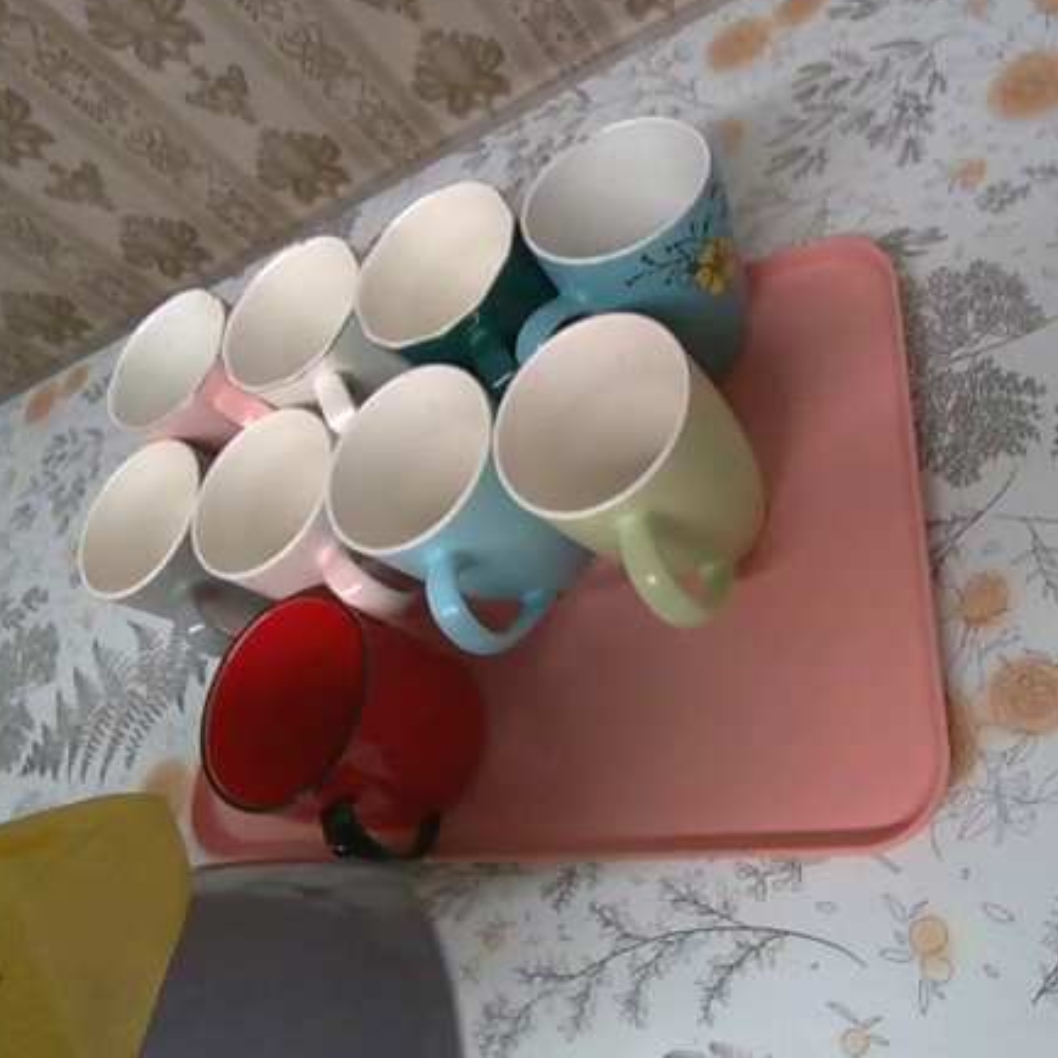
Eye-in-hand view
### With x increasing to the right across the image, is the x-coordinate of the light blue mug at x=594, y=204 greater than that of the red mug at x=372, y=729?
yes

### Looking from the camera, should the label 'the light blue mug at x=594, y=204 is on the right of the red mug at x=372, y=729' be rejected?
no

